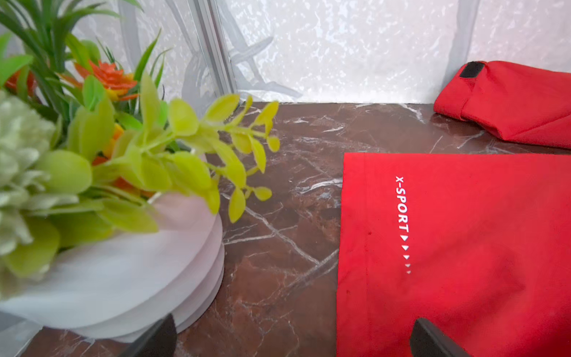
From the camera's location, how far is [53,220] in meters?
0.080

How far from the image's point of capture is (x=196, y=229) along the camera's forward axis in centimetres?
13.6

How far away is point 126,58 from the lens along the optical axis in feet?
1.061

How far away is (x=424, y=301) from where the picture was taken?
0.161 m

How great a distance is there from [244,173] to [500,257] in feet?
0.624

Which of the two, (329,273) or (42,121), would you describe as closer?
(42,121)

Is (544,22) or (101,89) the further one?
(544,22)

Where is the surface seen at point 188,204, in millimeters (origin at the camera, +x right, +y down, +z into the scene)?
(-48, 13, 124)

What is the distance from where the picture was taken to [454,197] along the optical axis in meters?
0.216

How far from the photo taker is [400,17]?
36.3cm

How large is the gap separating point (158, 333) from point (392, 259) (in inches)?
6.57

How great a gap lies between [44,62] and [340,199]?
0.227m

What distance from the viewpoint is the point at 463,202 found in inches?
8.30

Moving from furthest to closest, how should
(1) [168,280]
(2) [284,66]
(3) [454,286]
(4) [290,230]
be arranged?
(2) [284,66] > (4) [290,230] > (3) [454,286] > (1) [168,280]

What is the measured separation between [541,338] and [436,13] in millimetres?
378

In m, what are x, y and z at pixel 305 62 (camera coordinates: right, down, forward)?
(0.037, -0.188, 0.439)

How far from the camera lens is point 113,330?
0.130 metres

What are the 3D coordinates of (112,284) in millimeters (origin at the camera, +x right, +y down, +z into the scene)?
(-76, 44, 108)

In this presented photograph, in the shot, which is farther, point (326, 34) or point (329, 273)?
point (326, 34)

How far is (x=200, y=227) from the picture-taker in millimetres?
140

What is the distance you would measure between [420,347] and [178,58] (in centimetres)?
44.8

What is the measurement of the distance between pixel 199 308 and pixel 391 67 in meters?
0.415

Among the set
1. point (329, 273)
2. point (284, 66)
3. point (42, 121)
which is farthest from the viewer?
point (284, 66)
